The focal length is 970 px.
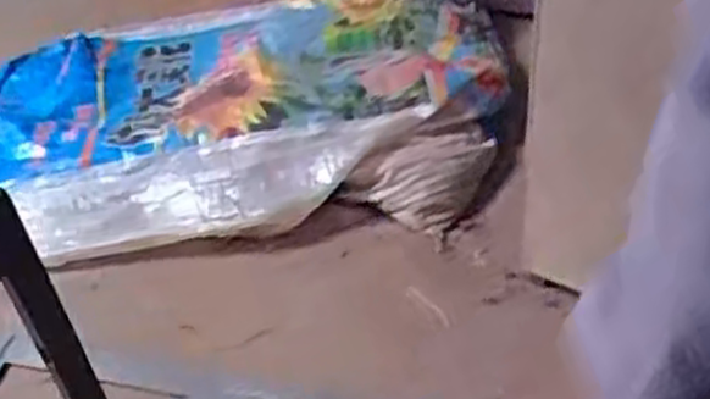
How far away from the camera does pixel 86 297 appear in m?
1.16

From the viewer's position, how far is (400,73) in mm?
1309

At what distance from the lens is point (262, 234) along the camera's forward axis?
4.005 feet

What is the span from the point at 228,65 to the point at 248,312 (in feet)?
1.32

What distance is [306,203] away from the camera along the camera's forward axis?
1219mm

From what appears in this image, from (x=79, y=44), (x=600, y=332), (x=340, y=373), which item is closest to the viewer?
(x=600, y=332)

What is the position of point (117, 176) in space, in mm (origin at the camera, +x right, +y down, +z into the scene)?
(-315, -31, 1270)

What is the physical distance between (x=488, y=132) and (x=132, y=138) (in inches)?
18.55

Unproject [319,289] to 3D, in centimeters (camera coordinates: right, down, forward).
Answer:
(-4.5, 11.0, 118.3)

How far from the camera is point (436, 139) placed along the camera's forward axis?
127.6 centimetres

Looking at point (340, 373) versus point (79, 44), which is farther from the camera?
point (79, 44)

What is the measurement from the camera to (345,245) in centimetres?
122.4

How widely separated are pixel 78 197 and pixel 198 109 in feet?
0.68

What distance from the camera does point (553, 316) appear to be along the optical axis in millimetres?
1105

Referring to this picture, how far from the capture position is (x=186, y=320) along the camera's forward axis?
44.73 inches

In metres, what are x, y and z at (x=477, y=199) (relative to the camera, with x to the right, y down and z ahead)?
(0.151, 0.002, 1.253)

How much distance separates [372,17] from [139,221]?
478 millimetres

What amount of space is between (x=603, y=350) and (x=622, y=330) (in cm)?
1.2

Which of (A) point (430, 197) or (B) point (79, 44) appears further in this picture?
(B) point (79, 44)

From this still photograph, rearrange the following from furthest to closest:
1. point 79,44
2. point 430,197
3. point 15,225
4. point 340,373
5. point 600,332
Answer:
point 79,44 → point 430,197 → point 340,373 → point 15,225 → point 600,332

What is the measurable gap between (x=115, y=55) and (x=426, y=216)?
0.59 m

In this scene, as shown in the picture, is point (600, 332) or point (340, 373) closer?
point (600, 332)

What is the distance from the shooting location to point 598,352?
0.45 m
